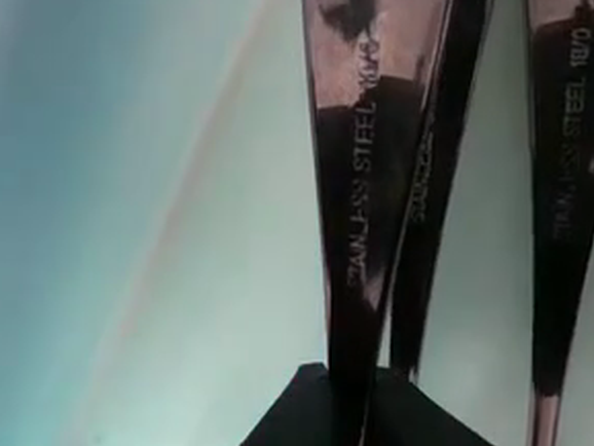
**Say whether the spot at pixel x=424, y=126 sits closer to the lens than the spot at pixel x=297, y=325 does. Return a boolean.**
true

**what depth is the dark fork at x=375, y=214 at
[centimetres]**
8.7 centimetres

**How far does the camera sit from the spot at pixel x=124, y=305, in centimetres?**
13.7 centimetres

